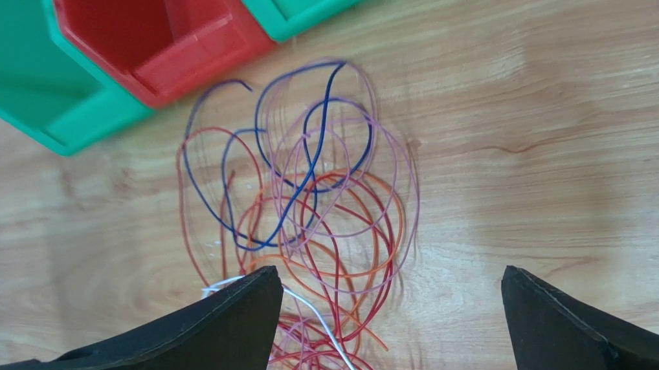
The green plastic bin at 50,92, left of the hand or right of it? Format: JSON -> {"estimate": "left"}
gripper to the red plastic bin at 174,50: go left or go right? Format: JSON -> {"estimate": "left"}
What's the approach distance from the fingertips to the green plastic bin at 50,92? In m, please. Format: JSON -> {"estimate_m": 0.22}
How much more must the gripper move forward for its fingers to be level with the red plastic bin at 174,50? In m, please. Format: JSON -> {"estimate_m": 0.18}
